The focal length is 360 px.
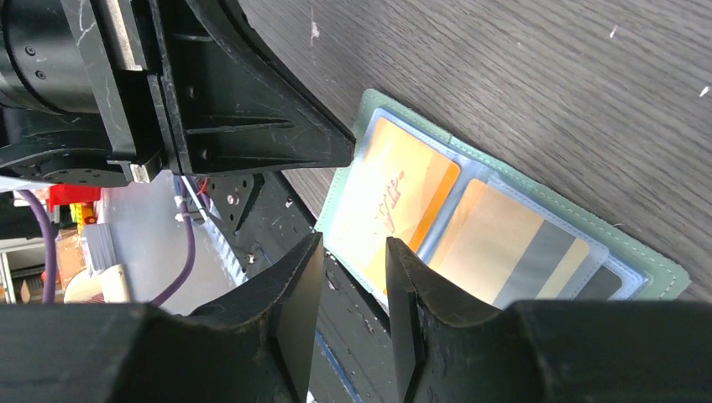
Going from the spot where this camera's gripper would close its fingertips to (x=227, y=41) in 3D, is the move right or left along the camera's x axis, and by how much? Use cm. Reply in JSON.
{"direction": "left", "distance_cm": 4.9}

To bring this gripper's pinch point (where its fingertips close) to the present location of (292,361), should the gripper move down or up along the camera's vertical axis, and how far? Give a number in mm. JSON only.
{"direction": "down", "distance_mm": 21}

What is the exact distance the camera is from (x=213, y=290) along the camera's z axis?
14.96 inches

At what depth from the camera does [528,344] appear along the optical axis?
3.2cm

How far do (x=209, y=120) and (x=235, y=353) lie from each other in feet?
0.460

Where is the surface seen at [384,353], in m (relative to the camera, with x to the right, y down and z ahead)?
(0.016, 0.093, 0.225)

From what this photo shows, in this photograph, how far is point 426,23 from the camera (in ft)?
0.585

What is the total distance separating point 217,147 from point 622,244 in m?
0.176

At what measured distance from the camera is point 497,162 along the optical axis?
0.160 m

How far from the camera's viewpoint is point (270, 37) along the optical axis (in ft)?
0.873

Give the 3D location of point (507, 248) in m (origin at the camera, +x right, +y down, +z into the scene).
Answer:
(0.064, 0.019, 0.155)

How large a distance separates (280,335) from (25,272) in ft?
14.834

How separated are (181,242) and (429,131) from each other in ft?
1.163

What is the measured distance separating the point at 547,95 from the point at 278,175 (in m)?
0.196

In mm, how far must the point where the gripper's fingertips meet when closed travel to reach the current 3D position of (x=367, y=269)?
80

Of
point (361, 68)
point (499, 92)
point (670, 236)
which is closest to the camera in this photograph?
point (670, 236)

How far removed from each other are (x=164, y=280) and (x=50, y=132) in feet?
0.983

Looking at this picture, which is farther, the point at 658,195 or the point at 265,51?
the point at 265,51

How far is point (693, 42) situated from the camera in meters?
0.115

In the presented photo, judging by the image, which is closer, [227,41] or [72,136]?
[227,41]

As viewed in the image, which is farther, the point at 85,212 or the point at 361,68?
the point at 85,212

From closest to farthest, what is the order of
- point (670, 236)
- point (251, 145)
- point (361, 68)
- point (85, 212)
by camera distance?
1. point (670, 236)
2. point (251, 145)
3. point (361, 68)
4. point (85, 212)

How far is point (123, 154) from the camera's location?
5.98 inches

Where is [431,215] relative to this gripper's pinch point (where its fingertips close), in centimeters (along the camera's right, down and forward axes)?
(4.0, -1.1, 3.2)

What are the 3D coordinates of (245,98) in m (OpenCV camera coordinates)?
(-0.051, -0.048, 0.166)

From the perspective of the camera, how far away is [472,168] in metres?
0.164

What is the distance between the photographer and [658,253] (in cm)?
12.3
